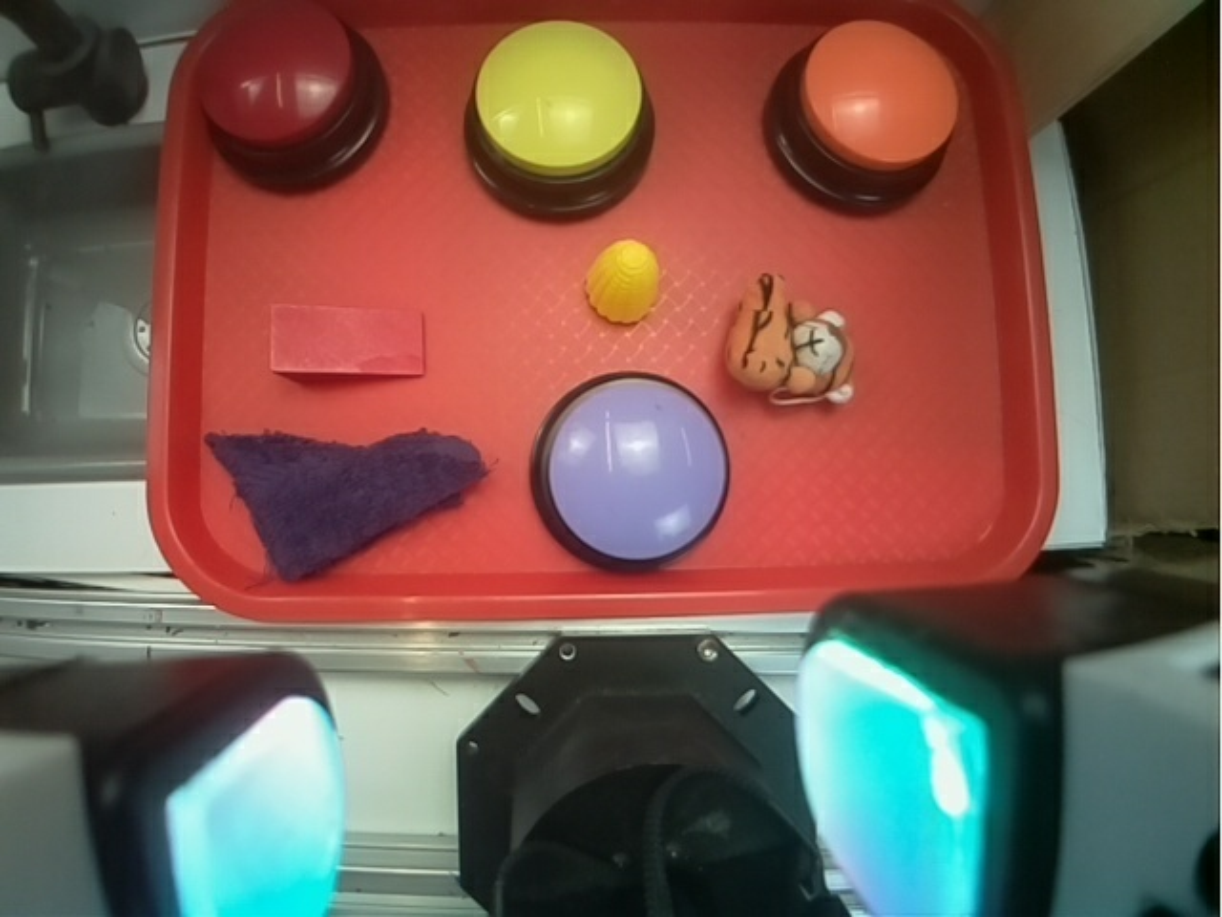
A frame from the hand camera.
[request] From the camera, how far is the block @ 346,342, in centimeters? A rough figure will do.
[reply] About 27 centimeters.
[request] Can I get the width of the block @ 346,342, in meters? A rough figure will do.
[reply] About 0.03 meters.
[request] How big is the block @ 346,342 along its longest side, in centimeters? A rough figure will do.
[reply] About 6 centimeters.
